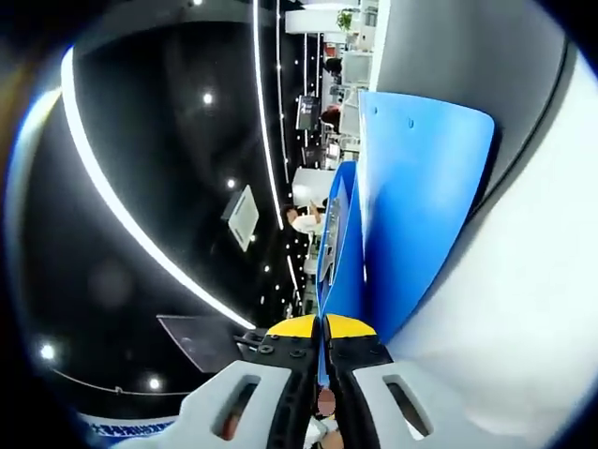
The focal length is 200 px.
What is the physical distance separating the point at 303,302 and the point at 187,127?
528.7cm

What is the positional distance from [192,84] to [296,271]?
5.098 m

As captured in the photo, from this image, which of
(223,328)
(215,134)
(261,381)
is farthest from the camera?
(215,134)

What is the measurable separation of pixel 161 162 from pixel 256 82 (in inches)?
103.90

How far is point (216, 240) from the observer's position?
323.3 centimetres

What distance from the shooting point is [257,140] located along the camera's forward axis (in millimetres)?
3822

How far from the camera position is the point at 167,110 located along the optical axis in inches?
67.71

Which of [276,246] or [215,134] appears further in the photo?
[276,246]

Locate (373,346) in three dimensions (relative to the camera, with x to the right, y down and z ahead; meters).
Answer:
(0.032, 0.055, 0.072)

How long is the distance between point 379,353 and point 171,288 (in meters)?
2.860

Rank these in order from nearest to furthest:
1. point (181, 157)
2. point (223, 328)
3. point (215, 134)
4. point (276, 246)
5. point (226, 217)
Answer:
point (223, 328) → point (181, 157) → point (215, 134) → point (226, 217) → point (276, 246)

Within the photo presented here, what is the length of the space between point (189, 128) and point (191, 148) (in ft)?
0.941

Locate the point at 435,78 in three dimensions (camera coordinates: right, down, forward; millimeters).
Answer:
(110, -125, 102)

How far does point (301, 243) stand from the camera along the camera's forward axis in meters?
5.467

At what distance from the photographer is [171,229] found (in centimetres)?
222.6

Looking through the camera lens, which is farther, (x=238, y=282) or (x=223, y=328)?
(x=238, y=282)

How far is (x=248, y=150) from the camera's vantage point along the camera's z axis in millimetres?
3654

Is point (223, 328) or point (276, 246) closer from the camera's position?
point (223, 328)

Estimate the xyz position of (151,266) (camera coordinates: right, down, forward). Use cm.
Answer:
(-179.4, 48.8, 186.1)

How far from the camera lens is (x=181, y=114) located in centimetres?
196.6

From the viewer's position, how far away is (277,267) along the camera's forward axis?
549.4cm

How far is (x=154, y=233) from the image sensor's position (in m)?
1.944

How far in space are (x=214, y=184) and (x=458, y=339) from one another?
3.339 m
